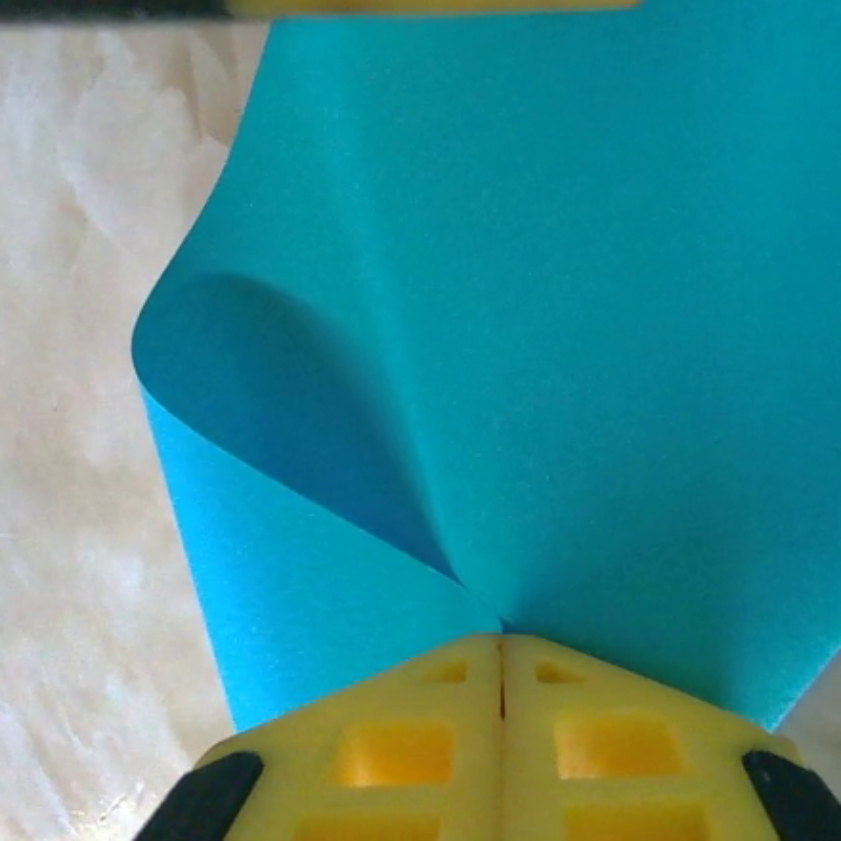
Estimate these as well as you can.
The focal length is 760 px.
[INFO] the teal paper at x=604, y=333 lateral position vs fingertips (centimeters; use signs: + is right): 1.1
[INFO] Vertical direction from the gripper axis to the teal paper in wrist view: up
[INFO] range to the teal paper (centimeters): 8.0
